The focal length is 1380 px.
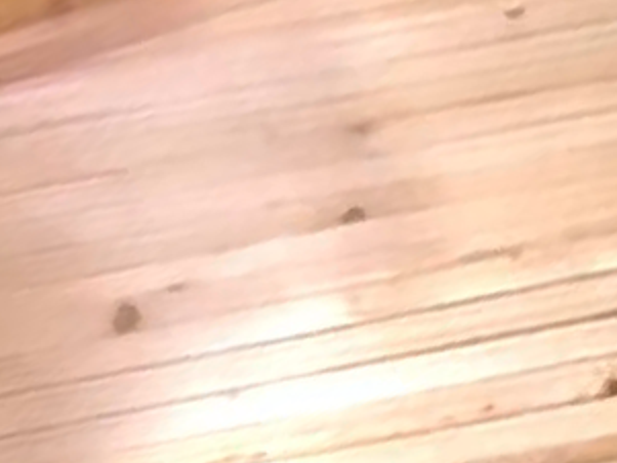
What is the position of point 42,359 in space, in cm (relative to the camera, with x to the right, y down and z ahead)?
(-11.7, 5.6, 60.5)

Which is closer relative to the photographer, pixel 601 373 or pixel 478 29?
pixel 601 373

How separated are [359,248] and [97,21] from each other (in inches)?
7.23

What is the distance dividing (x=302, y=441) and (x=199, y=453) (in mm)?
43

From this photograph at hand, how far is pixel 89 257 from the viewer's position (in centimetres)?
63.4

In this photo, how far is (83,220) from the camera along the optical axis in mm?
645

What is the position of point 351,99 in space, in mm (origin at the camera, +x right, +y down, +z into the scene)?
(21, -65, 677)

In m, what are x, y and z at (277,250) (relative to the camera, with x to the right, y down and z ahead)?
(-0.014, 0.009, 0.632)

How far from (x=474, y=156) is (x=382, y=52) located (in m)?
0.075

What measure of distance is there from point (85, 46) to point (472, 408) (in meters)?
0.270

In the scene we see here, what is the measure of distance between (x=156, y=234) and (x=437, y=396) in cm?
15.2

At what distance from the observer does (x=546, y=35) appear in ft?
2.287

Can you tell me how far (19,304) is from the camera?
0.622 metres

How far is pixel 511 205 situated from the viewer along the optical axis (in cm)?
64.2

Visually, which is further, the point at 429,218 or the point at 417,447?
the point at 429,218

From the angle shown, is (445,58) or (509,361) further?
(445,58)

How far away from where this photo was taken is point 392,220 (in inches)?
25.29

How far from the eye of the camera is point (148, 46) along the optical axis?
69.3 centimetres

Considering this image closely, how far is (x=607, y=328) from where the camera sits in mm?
603

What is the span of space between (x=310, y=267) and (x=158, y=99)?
0.397ft

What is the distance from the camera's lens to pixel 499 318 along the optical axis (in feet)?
1.998
